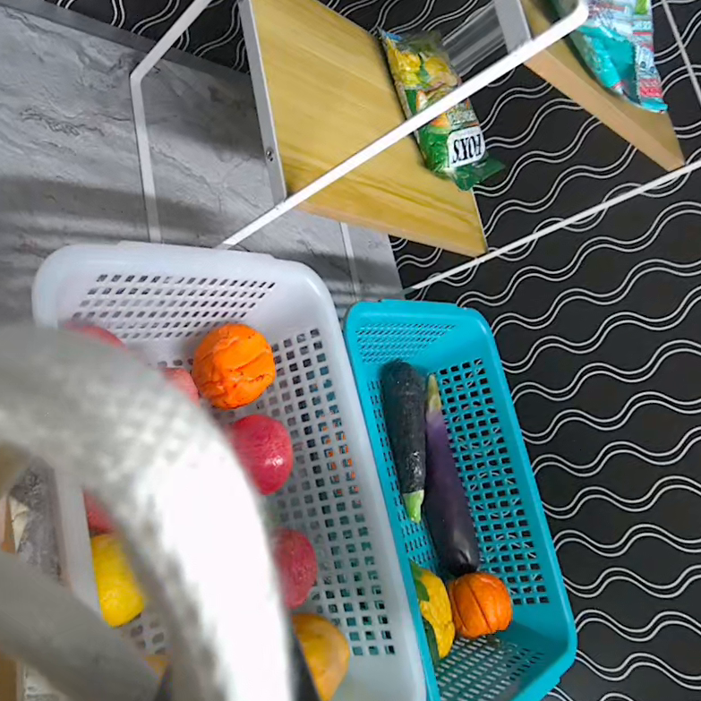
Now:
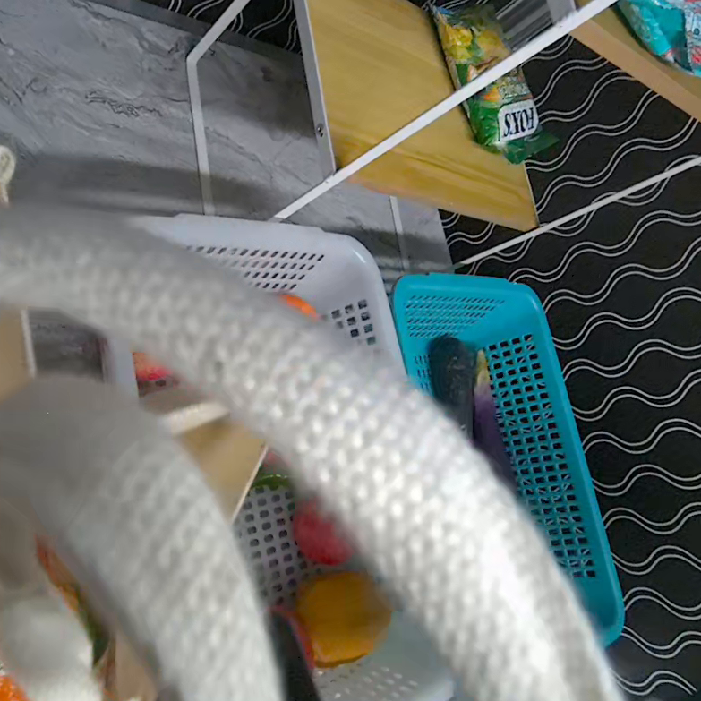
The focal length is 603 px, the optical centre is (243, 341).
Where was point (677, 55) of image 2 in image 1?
[626, 88]
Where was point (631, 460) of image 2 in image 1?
[579, 483]
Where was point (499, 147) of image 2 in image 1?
[448, 173]
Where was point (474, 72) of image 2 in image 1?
[424, 98]
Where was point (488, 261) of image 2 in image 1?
[437, 286]
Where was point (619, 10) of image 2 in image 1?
[572, 41]
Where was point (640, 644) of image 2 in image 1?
[592, 667]
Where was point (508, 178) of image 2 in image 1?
[458, 204]
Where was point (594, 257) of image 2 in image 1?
[539, 281]
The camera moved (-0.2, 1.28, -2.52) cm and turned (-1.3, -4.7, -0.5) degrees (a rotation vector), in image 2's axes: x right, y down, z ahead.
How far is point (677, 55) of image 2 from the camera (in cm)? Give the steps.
Same point in image 1: (626, 88)
Lens distortion: small, but non-square pixels can throw off triangulation
Depth ≈ 35.6 cm
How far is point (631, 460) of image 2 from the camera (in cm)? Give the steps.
Same point in image 1: (579, 483)
Lens distortion: small, but non-square pixels can throw off triangulation
Depth ≈ 67.0 cm
